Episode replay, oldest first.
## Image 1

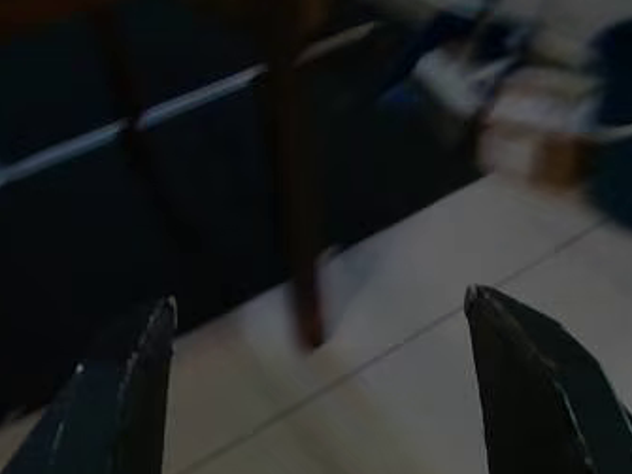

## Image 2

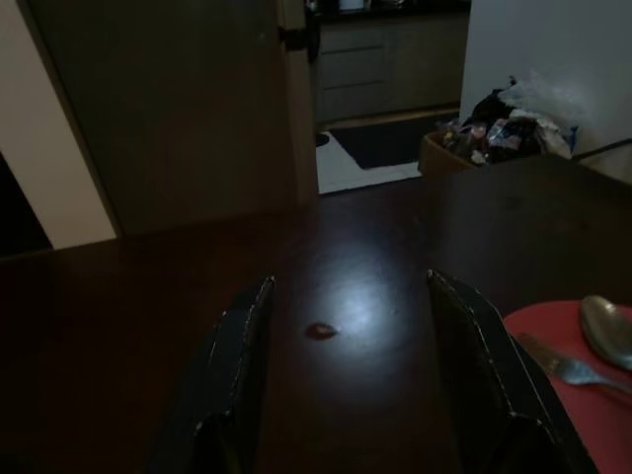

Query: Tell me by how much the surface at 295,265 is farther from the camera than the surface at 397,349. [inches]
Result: 4.4 inches
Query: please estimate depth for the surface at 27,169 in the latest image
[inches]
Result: 34.1 inches
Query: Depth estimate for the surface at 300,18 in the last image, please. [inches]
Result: 34.9 inches
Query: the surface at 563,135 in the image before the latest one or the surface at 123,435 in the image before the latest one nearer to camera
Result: The surface at 123,435 in the image before the latest one
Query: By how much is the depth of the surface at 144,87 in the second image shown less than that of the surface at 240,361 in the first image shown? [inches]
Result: 10.2 inches
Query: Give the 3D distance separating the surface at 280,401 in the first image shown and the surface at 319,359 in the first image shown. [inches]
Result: 3.6 inches
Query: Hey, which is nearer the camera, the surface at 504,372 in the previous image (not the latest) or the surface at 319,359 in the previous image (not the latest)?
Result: The surface at 504,372 in the previous image (not the latest)
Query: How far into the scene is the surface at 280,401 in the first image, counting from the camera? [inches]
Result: 42.3 inches
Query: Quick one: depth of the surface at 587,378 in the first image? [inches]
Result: 3.3 inches
